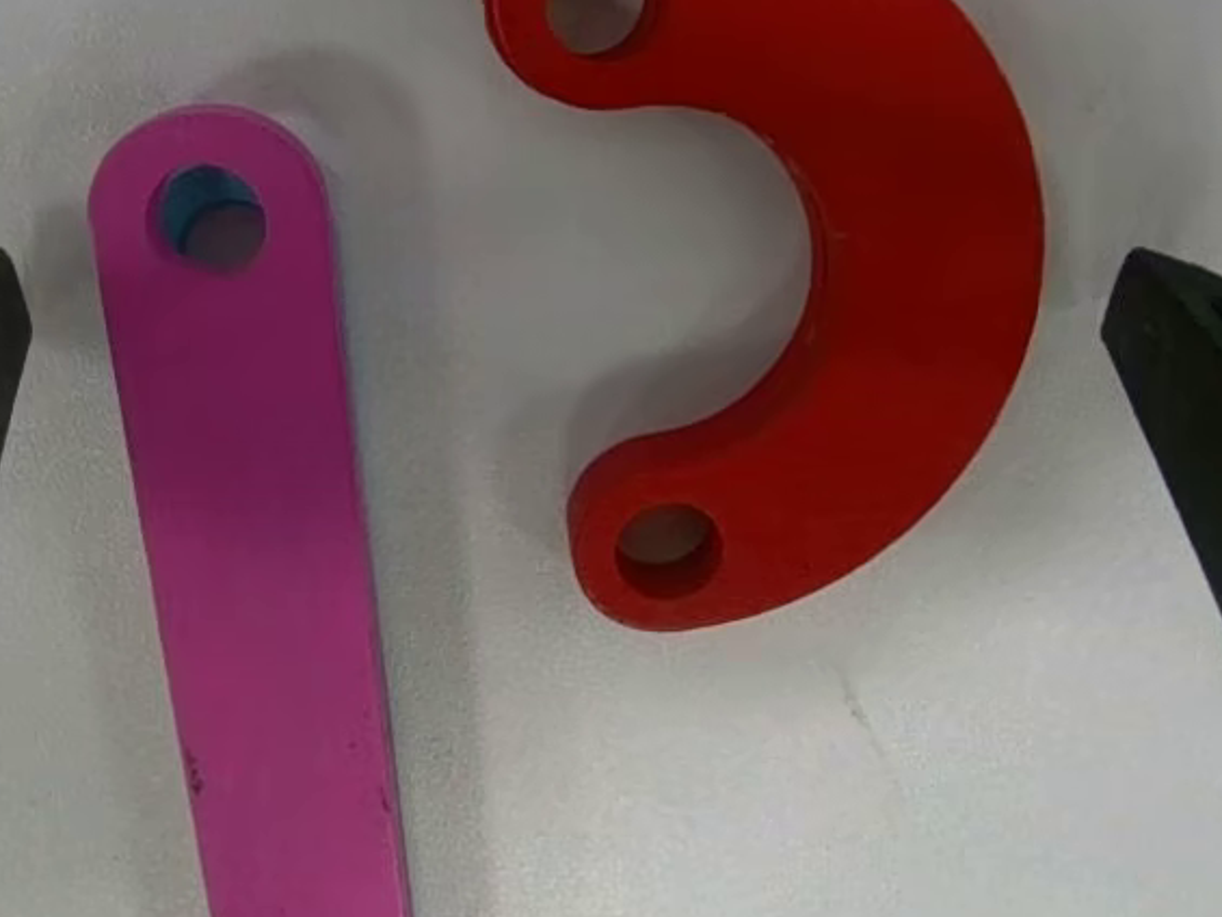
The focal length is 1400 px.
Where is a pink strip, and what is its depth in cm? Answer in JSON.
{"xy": [219, 338], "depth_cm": 11.8}
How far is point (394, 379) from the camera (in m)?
0.131
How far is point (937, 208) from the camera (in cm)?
11.8
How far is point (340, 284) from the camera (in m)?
0.127
